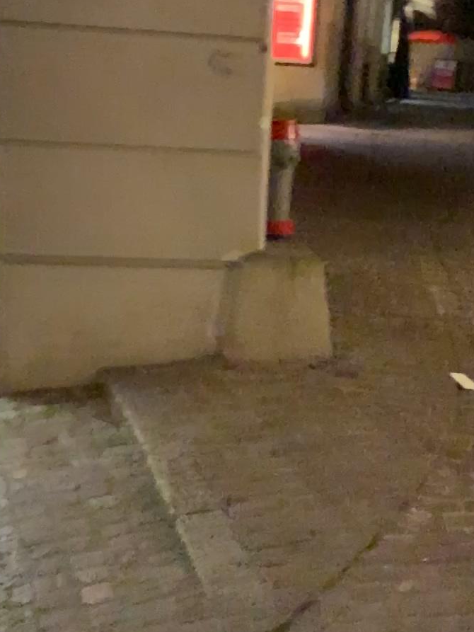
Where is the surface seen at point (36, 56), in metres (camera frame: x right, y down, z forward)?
(-0.81, -1.05, 4.57)

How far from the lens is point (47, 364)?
478 cm

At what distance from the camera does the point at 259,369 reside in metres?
4.69

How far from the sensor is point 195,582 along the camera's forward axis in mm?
3083

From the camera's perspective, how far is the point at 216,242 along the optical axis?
4880 mm

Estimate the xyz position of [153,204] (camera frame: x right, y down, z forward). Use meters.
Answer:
(-0.36, -0.47, 4.80)

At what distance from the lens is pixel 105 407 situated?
448cm

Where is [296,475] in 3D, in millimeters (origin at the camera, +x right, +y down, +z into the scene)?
(195, 527, 3708)

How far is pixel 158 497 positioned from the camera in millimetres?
3601

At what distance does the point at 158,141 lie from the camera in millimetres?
4752

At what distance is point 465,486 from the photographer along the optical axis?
361 centimetres

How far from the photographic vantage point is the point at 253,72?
480cm
